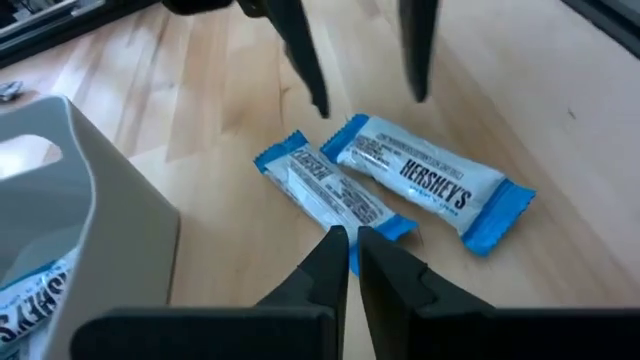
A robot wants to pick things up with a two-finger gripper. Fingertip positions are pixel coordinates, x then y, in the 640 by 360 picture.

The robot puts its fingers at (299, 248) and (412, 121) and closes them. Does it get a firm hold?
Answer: Yes

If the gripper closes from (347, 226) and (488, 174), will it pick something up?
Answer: No

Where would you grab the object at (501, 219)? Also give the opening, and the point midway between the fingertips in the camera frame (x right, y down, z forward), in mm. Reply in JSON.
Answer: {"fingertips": [[310, 248], [413, 126]], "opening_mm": 82, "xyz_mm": [21, 0, 159]}

